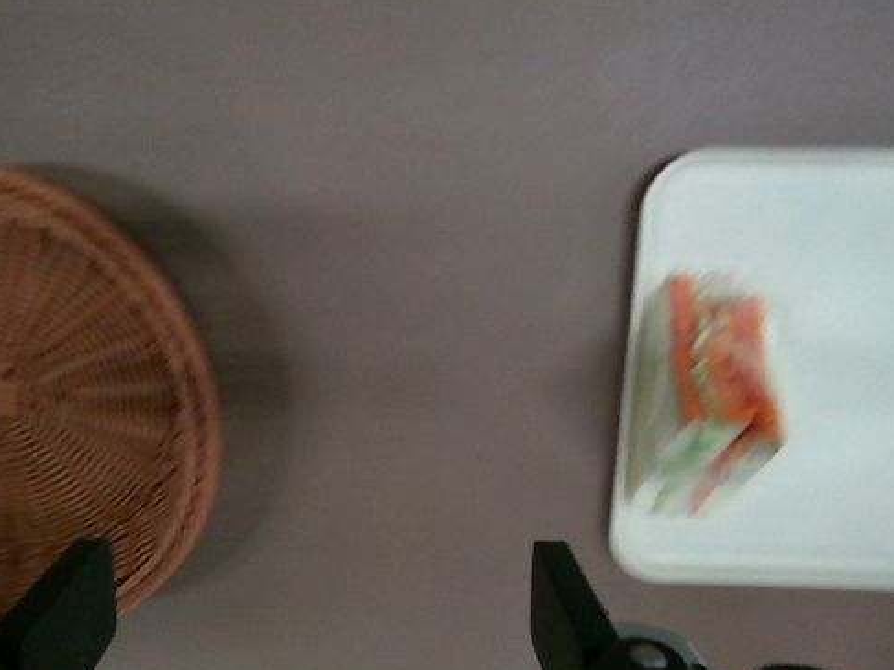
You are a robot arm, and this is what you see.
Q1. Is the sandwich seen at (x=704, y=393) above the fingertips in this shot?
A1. Yes

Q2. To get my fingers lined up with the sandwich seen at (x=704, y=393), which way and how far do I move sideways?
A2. Right: 19 cm

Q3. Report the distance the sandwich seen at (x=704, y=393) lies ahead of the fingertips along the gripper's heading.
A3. Approximately 22 cm

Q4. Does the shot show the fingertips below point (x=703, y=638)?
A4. No

